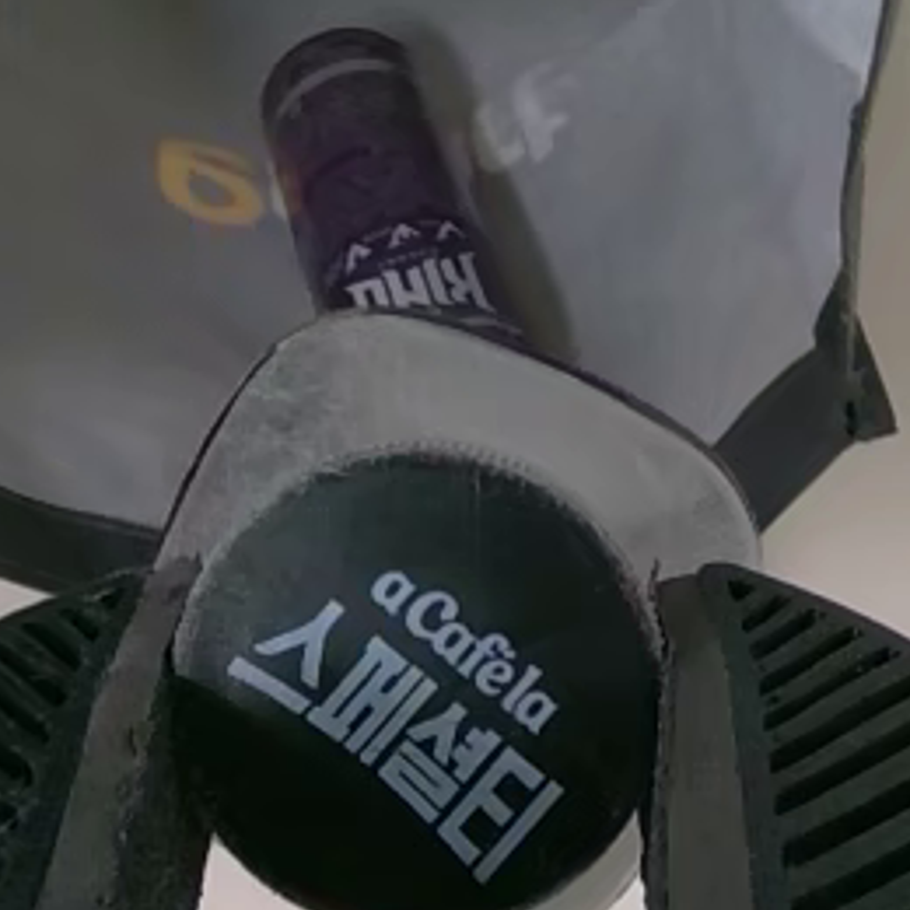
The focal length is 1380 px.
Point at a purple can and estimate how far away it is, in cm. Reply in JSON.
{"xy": [390, 239], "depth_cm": 37.4}
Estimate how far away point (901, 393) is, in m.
0.46
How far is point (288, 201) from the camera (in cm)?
41.7
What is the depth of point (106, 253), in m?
0.40
